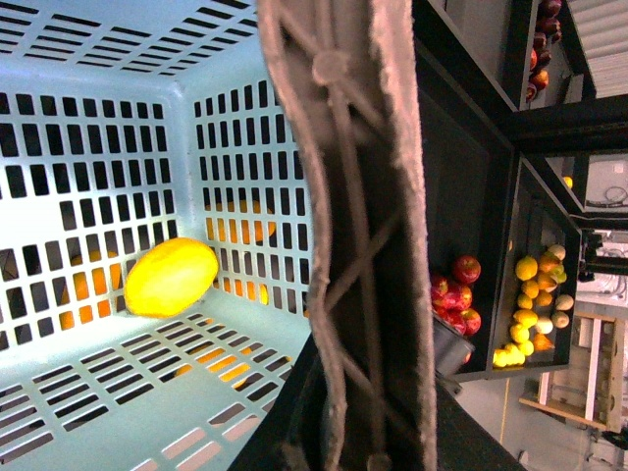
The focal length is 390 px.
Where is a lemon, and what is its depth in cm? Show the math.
Position in the image: (173, 278)
Endpoints: (127, 310), (210, 247)
Size in pixels = √((210 - 127)² + (310 - 247)²) = 104 px
Real size ≈ 8.1 cm
Depth = focal length × real size / size in pixels = 390 × 8.1 / 104 = 30.4 cm
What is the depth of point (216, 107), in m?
0.30
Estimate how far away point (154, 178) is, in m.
0.32
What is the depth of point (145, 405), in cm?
23.8
